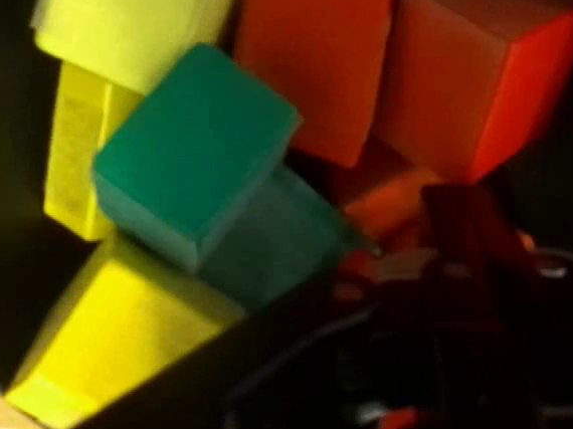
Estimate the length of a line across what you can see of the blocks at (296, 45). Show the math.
Physical span: about 3.3 cm
Edge pixels: (234, 32), (383, 63)
Span in pixels = sqrt((383 - 234)^2 + (63 - 32)^2) = 152 px
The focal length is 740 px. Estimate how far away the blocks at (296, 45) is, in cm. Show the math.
Depth = focal length * physical span / span in pixels = 740 * 3.3 / 152 = 16.1 cm
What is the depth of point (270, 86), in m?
0.149
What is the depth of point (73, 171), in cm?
16.3
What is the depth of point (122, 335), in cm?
13.7
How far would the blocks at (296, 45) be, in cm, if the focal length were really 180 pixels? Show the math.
Depth = focal length * physical span / span in pixels = 180 * 3.3 / 152 = 3.9 cm
